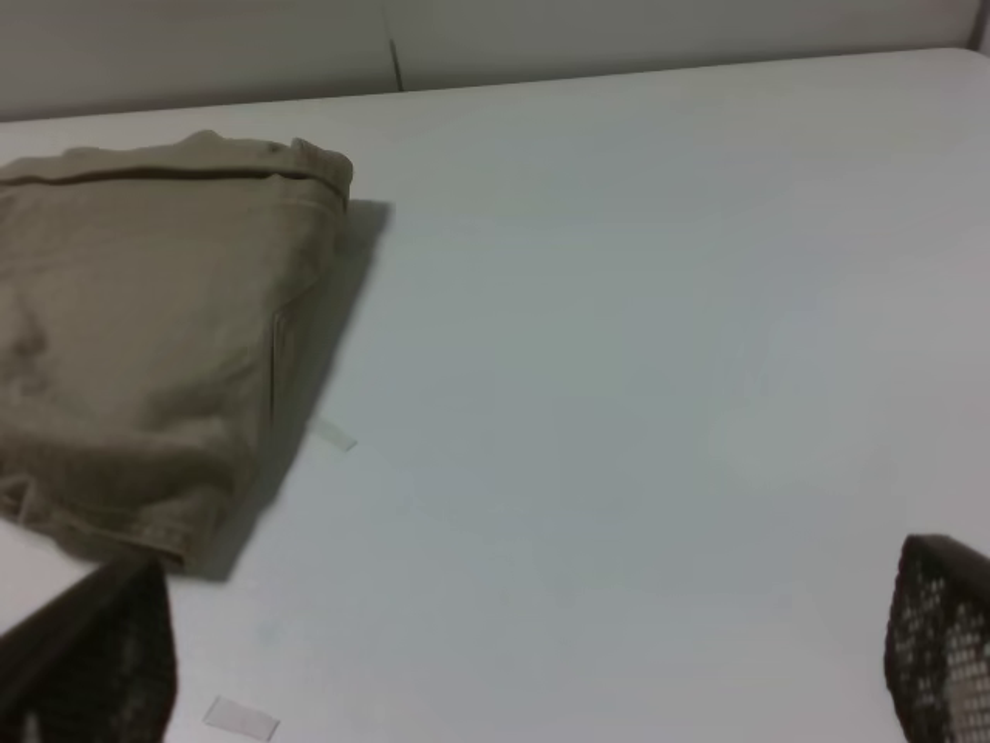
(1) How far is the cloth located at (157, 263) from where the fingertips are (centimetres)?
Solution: Something like 44 centimetres.
